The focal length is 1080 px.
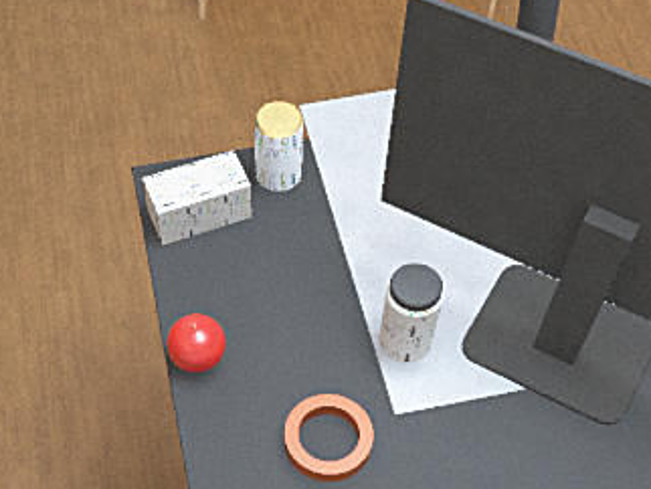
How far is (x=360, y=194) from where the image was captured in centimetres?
156.5

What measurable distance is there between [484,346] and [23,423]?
4.145ft

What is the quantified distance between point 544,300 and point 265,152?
424mm

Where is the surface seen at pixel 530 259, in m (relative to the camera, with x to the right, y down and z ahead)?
(0.247, 0.019, 1.332)

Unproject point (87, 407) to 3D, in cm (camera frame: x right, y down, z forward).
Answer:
(-52.0, 35.6, 233.1)

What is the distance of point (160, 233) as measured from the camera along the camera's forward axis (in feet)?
4.852

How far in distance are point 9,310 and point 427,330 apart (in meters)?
1.416

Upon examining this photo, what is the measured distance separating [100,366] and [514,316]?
1224 millimetres

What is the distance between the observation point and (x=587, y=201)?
1212 mm

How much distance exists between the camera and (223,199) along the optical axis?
1.476 m

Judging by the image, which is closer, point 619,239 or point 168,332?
point 619,239

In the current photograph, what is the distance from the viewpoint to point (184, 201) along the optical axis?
1457 mm

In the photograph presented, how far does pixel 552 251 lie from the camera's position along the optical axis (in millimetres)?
1301

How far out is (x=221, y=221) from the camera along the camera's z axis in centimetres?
151.4

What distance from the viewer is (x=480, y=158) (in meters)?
1.247
